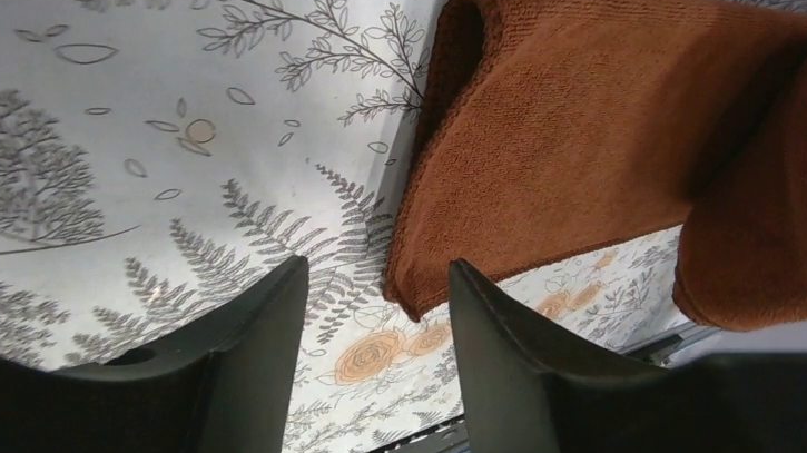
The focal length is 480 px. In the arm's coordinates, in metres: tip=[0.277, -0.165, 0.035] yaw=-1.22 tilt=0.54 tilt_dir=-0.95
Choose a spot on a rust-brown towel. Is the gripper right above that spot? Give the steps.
Rust-brown towel: at (603, 82)
Going straight down, the gripper lands at: (333, 205)
Offset right in the picture ≈ 0.117 m
Offset up in the picture ≈ 0.022 m
Picture right, in the arm's axes = (cos(yaw), sin(yaw)) = (cos(-1.22), sin(-1.22)) = (0.344, -0.939)
Picture up, in the arm's axes = (-sin(yaw), cos(yaw)) = (0.939, 0.344)
Move = offset right * picture right + offset up * picture up = 0.117 * (0.344, -0.939) + 0.022 * (0.939, 0.344) = (0.061, -0.102) m
Target = tip + move = (0.277, -0.165) + (0.061, -0.102) = (0.338, -0.267) m
Distance to move = sqrt(0.061^2 + (-0.102)^2) = 0.119 m
Lined up (within 0.02 m)? 0.119 >= 0.02, so no
